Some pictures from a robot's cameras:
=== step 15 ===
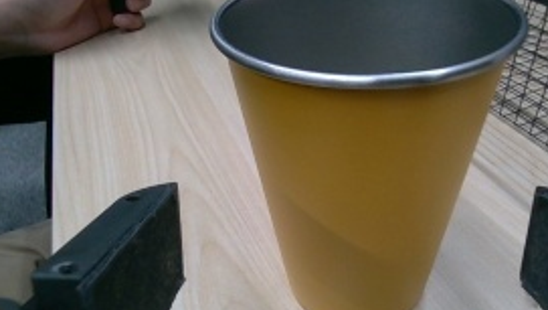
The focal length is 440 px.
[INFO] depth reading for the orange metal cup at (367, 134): 10.1 cm
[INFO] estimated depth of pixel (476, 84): 9.8 cm
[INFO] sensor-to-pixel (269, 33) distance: 15.2 cm
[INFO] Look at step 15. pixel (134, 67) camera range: 37.7 cm
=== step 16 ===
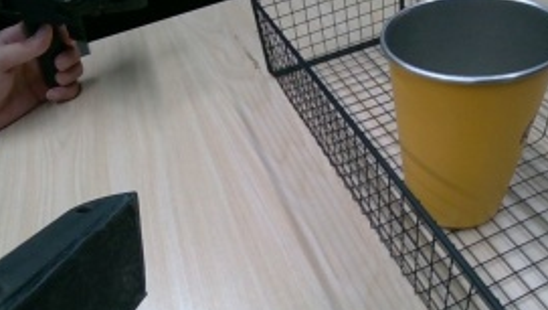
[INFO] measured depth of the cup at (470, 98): 18.3 cm
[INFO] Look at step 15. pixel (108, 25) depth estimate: 44.5 cm
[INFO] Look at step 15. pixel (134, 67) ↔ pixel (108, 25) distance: 9.7 cm
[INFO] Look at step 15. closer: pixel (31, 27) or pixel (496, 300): pixel (496, 300)
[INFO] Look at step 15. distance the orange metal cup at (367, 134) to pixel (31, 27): 38.3 cm
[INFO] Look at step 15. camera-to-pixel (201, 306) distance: 18.1 cm
